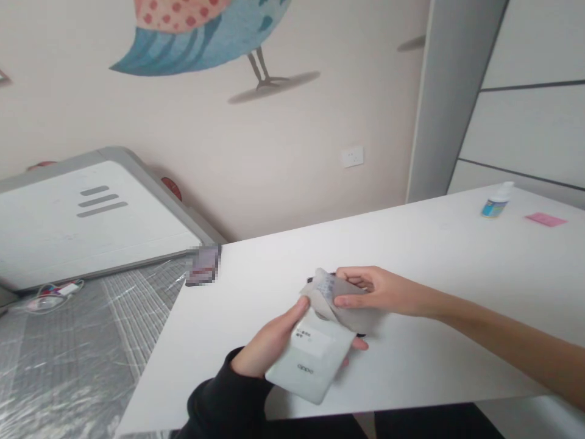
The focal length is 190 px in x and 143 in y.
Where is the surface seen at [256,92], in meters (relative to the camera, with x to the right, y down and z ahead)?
(-0.113, -0.524, 0.613)

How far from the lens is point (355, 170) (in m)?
0.863

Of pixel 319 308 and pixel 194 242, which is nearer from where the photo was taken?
pixel 319 308

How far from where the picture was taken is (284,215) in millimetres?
975

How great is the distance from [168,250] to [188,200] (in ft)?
1.049

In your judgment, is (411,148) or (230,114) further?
(411,148)

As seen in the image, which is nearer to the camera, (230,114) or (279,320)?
(279,320)

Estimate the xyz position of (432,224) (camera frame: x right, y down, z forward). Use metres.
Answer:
(0.322, 0.016, 0.454)

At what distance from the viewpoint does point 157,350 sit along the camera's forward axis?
35.6 cm

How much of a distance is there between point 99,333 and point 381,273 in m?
0.967

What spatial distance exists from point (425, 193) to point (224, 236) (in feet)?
3.227

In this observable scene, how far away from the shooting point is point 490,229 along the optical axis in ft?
1.358

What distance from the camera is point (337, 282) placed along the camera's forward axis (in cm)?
24.8

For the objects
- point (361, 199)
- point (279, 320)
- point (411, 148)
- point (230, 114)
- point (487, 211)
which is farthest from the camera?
point (361, 199)

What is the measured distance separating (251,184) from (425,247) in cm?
67.1

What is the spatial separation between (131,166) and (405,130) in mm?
983

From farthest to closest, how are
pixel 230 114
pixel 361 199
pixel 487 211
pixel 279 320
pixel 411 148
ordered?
1. pixel 361 199
2. pixel 411 148
3. pixel 230 114
4. pixel 487 211
5. pixel 279 320

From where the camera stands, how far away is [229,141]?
0.697 metres

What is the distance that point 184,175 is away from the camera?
764 mm

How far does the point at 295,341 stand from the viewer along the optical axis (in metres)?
0.217

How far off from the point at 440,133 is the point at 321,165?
42.0 cm

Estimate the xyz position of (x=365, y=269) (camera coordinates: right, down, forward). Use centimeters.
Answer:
(9.7, 8.9, 25.9)

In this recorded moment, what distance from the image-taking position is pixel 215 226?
0.933 m
